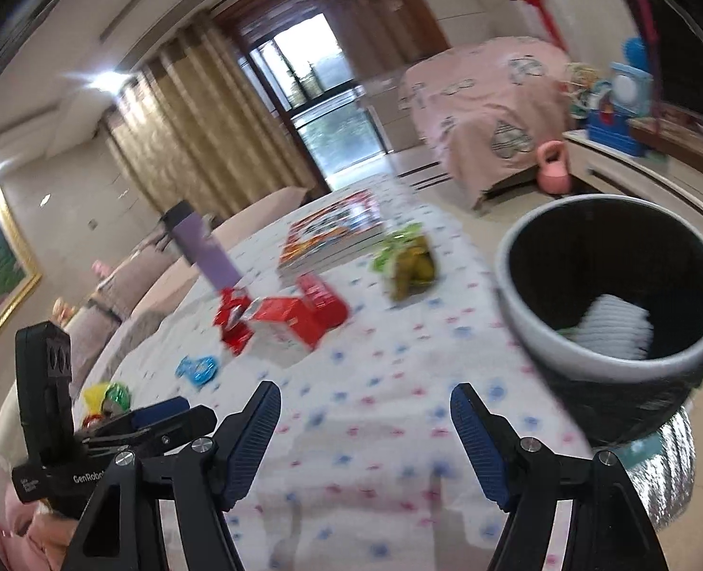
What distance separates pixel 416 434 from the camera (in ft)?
0.53

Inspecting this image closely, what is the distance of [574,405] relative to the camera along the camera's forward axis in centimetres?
12.1

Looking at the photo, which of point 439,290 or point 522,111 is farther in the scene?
point 522,111

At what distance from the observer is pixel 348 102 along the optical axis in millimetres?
3114

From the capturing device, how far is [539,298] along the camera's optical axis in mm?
248

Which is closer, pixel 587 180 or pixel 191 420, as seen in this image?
pixel 191 420

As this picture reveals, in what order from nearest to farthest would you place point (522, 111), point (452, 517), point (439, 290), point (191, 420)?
point (452, 517), point (191, 420), point (439, 290), point (522, 111)

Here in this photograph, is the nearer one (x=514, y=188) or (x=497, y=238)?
(x=497, y=238)

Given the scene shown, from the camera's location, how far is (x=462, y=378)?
17.8 centimetres

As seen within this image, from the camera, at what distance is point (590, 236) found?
0.22 metres

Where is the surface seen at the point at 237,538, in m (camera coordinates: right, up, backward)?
(-0.085, -0.179, -0.140)

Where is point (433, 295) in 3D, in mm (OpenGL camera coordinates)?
(73, -9, -255)

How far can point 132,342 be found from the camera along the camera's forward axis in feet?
4.55

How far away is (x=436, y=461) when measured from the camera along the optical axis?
14.1 centimetres

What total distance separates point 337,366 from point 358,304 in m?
0.08

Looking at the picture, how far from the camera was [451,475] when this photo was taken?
5.10 inches

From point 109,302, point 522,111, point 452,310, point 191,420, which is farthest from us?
point 109,302

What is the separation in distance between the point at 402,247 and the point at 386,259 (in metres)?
0.06

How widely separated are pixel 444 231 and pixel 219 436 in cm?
31.7

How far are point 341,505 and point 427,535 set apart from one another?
0.06 meters

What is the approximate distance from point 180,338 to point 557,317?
58.3 centimetres

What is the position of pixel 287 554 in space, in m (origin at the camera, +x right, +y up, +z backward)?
(-0.043, -0.166, -0.122)

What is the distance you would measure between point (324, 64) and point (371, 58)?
23.60 inches
